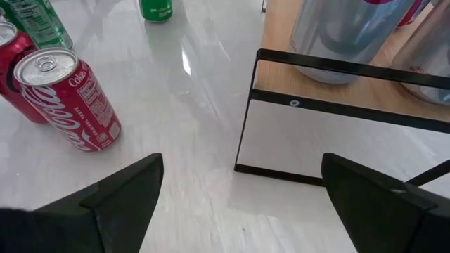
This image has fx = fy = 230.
1. A list sorted from nearest to farthest from the camera puts the red Coca-Cola can at (x=61, y=88) before the green can at (x=157, y=11). Is that order wrong or correct?
correct
2. To slide the black frame rail at (x=266, y=55) horizontally in the image until it touches the red Coca-Cola can at (x=61, y=88), which way does the black frame rail at (x=266, y=55) move, right or left?
left
3. Suppose a leash fixed at the camera lets a toy go as far as the green can at (x=157, y=11) at most. Could the toy get to the red Coca-Cola can at (x=61, y=88)?
yes
4. Someone named the side of the green can at (x=157, y=11) that the red Coca-Cola can at (x=61, y=88) is on and got it wrong. Which side did they name, right or left?
right
5. Hit the green can at (x=157, y=11) sideways toward the nearest side edge of the frame. Which way is that, right or left?
left
